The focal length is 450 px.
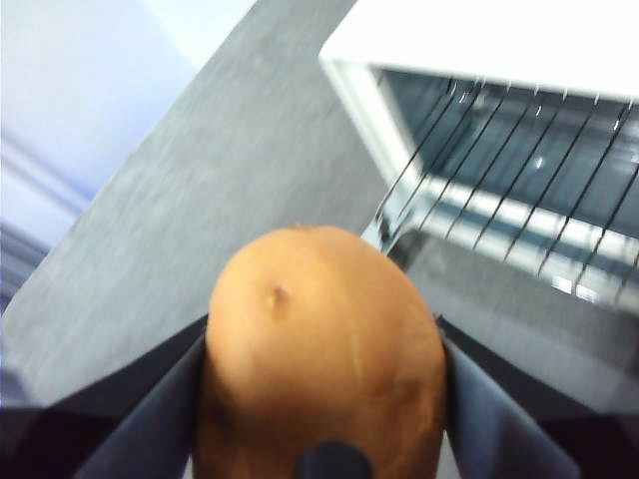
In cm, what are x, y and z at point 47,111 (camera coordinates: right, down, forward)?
(-76.5, -34.7, 123.5)

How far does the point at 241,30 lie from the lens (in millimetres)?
840

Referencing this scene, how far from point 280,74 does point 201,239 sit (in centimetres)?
29.8

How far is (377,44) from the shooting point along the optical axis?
295mm

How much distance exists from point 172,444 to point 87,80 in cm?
142.6

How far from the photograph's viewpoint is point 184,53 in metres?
1.429

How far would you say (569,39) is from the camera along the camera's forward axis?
0.746ft

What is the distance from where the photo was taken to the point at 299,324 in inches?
3.51

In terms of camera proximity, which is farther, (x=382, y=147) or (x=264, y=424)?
(x=382, y=147)

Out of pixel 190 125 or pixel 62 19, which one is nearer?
pixel 190 125

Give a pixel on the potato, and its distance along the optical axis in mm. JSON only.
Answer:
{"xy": [319, 350], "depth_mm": 87}

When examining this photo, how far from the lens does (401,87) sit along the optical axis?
35.9 centimetres

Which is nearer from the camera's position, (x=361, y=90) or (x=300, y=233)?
(x=300, y=233)

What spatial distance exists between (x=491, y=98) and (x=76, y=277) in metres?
0.615

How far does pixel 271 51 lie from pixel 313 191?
33.9cm

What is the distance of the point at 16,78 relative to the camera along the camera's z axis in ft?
3.801

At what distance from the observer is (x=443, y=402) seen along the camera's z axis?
104 mm

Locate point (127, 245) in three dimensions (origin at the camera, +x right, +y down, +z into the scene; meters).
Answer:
(-0.292, 0.012, 0.659)
